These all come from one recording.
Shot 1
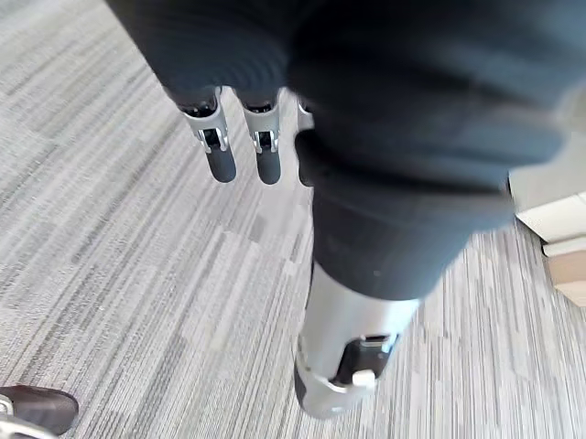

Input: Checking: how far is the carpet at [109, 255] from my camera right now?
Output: 51.4 centimetres
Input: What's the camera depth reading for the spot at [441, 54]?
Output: 3.9 centimetres
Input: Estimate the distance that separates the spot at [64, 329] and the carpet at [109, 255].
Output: 13.4 centimetres
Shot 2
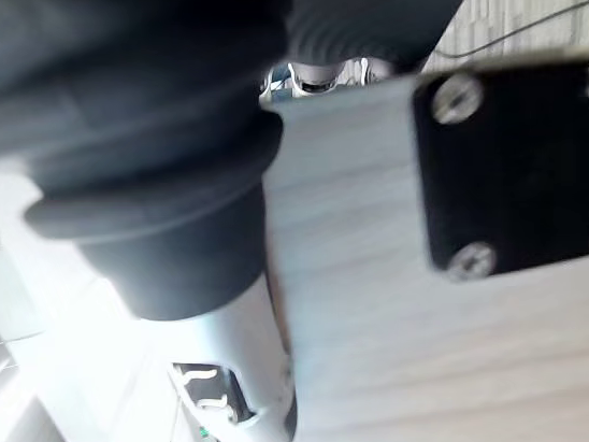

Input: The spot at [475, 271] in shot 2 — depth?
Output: 8.1 centimetres
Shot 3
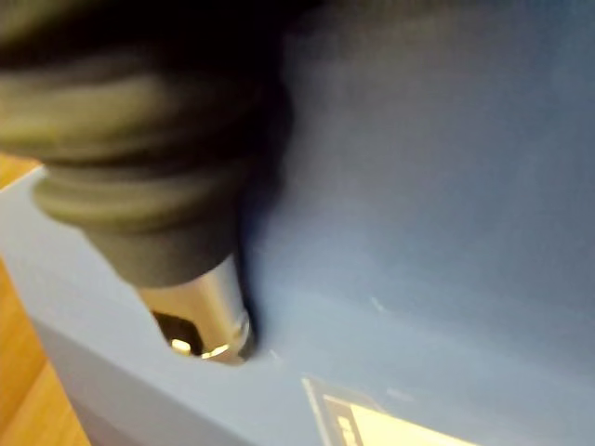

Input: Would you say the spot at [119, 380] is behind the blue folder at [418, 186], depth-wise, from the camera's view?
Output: Yes
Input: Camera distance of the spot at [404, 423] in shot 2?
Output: 9.0 centimetres
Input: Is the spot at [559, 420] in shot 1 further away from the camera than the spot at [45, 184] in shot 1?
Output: Yes
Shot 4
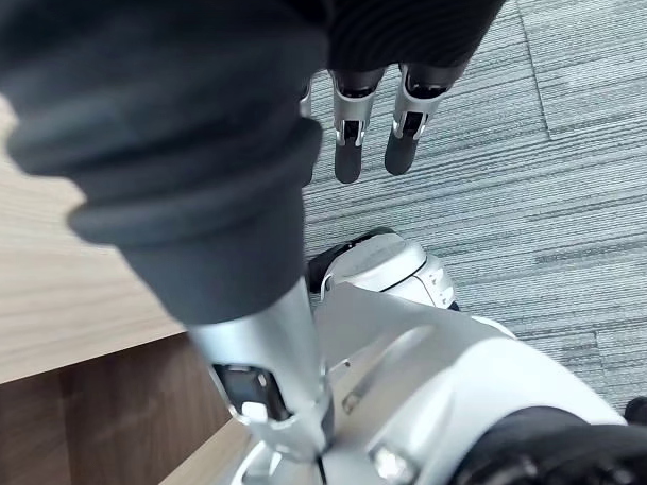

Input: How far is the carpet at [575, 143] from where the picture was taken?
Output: 54.2 centimetres
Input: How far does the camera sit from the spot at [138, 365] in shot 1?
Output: 48.6 centimetres
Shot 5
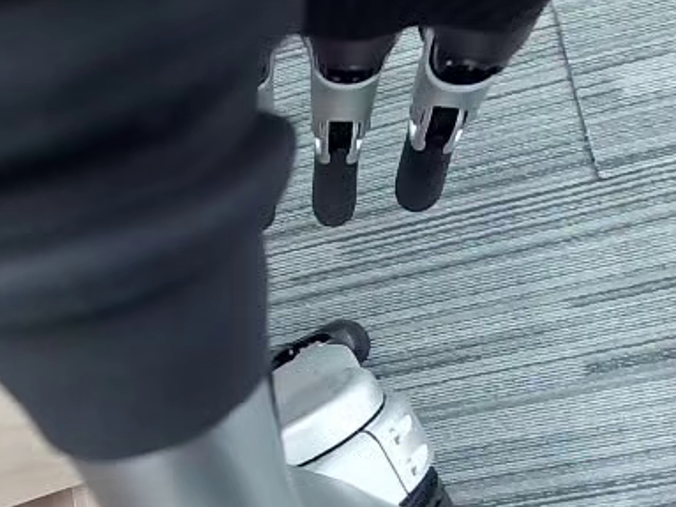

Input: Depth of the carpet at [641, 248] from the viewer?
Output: 59.7 centimetres
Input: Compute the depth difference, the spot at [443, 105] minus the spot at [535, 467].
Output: -37.2 centimetres
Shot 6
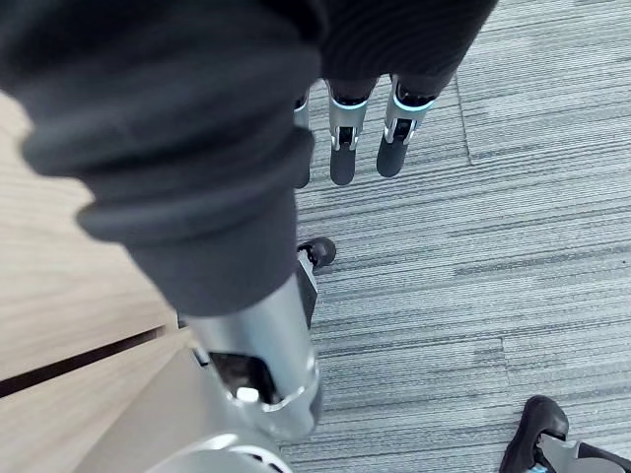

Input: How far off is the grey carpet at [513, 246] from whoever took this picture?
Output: 52.8 centimetres
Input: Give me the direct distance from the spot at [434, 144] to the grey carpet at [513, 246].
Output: 23.1 centimetres
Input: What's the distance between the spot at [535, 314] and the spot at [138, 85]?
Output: 65.2 centimetres
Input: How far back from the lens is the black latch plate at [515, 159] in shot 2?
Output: 7.4 centimetres
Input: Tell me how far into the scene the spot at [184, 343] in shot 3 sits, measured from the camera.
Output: 10.0 centimetres
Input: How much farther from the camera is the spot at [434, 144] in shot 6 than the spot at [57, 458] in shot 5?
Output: 10.1 centimetres
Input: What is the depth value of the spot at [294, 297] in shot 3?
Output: 11.1 centimetres
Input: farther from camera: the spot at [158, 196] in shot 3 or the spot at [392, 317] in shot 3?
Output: The spot at [392, 317] in shot 3
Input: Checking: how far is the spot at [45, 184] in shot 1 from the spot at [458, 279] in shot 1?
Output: 127.5 centimetres
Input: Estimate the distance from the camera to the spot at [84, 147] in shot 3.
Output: 6.6 centimetres
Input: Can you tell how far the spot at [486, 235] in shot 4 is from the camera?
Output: 55.4 centimetres
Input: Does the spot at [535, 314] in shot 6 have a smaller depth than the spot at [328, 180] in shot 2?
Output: No
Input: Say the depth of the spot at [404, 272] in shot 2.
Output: 8.0 centimetres
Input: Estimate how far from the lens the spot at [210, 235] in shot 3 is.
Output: 7.7 centimetres
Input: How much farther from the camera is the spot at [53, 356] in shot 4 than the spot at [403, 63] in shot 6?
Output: 16.8 centimetres
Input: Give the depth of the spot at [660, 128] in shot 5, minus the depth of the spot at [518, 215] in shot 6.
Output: 9.7 centimetres
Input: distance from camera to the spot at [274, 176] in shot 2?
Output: 7.3 centimetres
